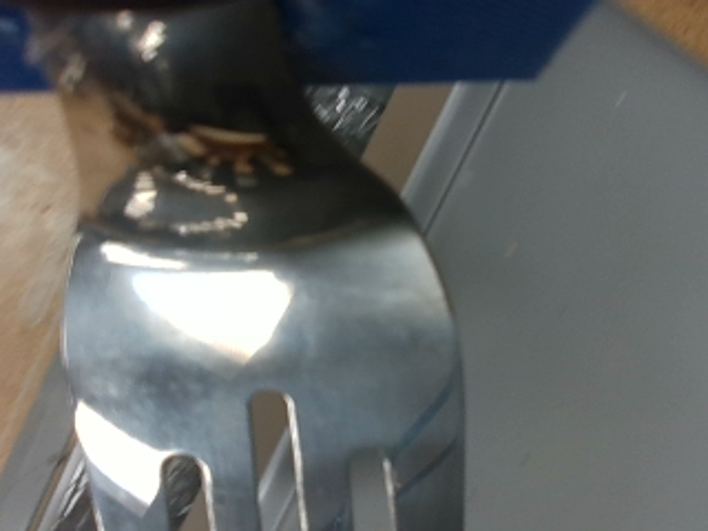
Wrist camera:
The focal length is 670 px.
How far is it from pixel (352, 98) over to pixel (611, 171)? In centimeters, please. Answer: About 15.5 centimeters.
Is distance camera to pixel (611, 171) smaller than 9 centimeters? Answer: No.
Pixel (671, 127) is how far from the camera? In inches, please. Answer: About 6.8 inches.
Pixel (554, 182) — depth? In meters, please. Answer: About 0.167 meters.
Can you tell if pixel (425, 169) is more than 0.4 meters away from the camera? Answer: No.
